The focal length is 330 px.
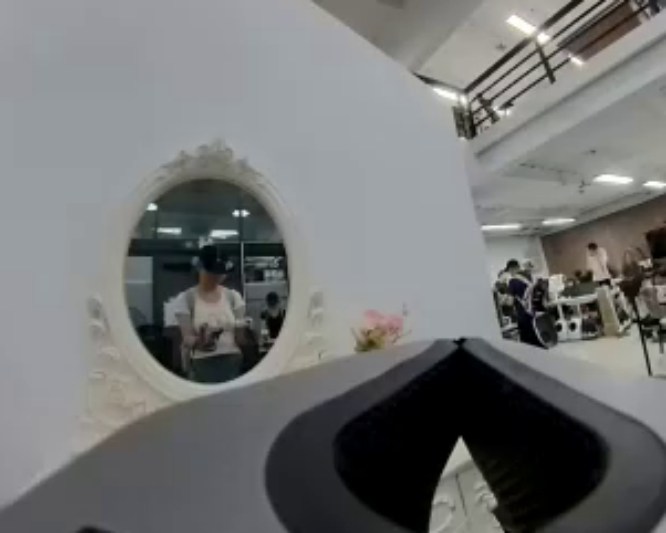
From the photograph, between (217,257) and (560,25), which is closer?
(217,257)

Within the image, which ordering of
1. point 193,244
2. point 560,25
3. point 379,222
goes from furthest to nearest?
1. point 560,25
2. point 379,222
3. point 193,244

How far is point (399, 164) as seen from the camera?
1.294 meters

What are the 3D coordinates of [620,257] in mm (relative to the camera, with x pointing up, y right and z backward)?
(-163, 5102, -4668)

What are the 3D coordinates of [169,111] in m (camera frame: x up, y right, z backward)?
(0.442, -0.540, -0.999)

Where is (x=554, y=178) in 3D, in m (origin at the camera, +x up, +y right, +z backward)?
(1.143, 3.076, -3.882)

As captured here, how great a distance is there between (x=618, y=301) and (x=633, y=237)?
4.968 feet

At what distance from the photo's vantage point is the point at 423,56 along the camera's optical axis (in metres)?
4.424

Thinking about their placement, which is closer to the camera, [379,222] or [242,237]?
[242,237]

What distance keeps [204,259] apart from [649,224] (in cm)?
694.2

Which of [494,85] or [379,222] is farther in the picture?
[494,85]

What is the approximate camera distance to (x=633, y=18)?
158.8 centimetres

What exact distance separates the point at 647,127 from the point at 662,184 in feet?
9.404

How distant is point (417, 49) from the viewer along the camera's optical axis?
4483 mm

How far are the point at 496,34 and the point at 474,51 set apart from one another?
51.4 cm

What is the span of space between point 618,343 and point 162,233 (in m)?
5.245

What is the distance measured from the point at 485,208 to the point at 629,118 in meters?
2.644

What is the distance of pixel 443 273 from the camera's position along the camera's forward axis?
1276 mm

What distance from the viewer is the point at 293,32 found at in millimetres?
1211

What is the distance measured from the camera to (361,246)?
1.169m

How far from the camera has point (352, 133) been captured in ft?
4.052

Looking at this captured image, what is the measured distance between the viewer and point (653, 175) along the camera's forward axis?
3.941 m

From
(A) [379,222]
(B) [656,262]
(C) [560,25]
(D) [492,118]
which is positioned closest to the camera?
(A) [379,222]
